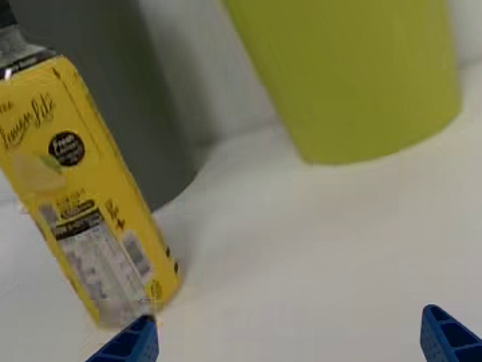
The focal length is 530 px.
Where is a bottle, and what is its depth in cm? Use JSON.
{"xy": [38, 119], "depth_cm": 27.8}
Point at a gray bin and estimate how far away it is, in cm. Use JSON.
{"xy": [97, 15], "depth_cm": 44.3}
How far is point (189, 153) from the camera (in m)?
0.56
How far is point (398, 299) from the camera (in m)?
0.27
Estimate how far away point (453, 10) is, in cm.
54.9
